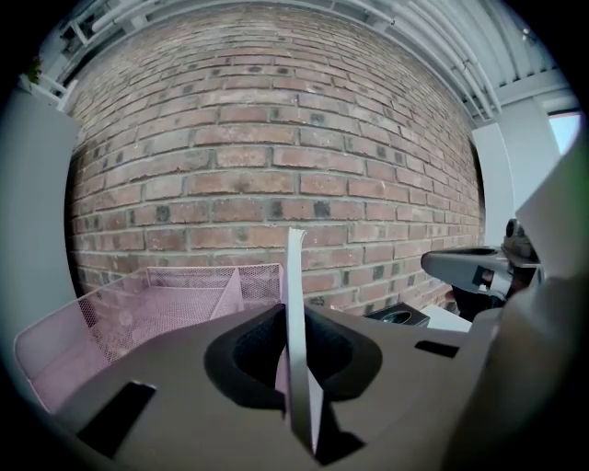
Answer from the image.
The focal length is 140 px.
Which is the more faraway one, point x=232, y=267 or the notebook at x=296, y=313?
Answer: Point x=232, y=267, by depth.
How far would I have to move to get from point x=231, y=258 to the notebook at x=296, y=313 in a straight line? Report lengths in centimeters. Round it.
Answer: About 23 cm.
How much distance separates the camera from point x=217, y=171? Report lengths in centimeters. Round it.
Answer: 26 cm or so.
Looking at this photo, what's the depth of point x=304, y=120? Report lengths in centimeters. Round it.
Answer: Around 28 cm.
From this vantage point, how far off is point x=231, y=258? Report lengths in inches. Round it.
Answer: 11 in from the camera.
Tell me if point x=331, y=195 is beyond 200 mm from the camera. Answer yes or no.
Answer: Yes.
